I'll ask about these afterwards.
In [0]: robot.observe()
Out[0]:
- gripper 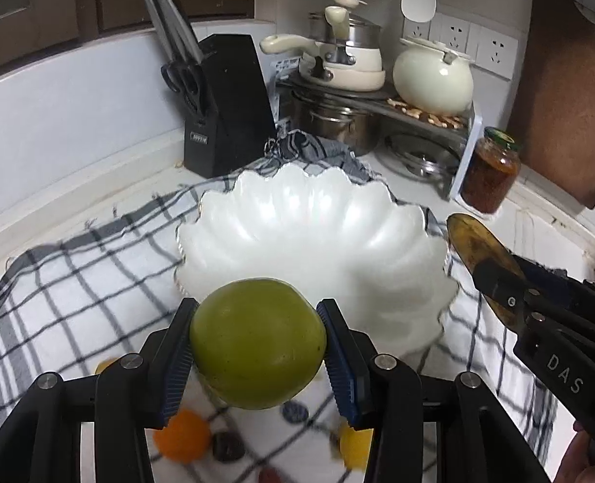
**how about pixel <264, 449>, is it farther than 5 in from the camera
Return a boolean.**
true

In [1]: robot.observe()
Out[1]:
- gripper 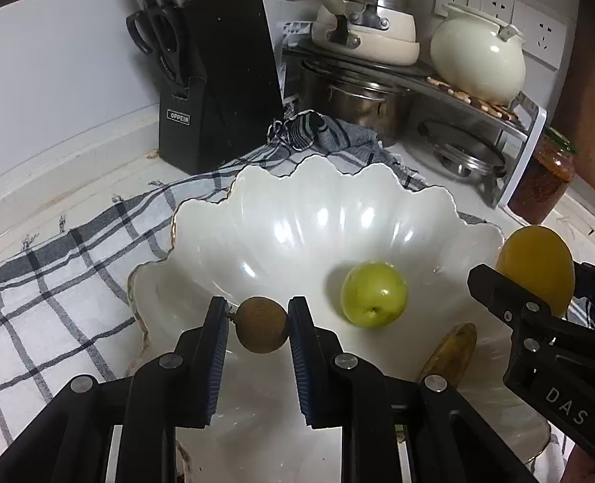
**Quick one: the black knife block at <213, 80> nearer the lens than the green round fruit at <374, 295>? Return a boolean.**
false

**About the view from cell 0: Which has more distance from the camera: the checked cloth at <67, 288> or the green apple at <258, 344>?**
It would be the checked cloth.

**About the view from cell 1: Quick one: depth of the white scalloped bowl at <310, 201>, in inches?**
Around 9.9 in.

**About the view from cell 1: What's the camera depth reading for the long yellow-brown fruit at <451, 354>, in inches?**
6.9 in from the camera.

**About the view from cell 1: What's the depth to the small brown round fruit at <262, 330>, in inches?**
4.2 in, roughly.

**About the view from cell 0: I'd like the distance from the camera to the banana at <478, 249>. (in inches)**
The banana at <478, 249> sits about 6.5 in away.

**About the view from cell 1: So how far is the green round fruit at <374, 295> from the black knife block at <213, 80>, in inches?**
Approximately 9.8 in.

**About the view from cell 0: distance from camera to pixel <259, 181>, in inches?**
14.6 in.

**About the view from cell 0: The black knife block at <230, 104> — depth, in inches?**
It's about 16.0 in away.

